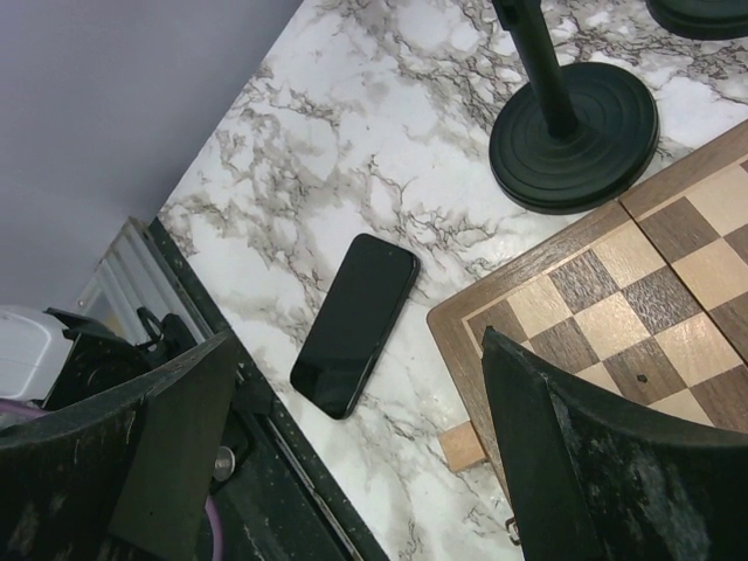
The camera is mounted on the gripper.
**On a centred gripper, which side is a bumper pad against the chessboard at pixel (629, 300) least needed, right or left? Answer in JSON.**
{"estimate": "left"}

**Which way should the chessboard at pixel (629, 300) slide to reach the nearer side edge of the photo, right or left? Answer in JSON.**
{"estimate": "right"}

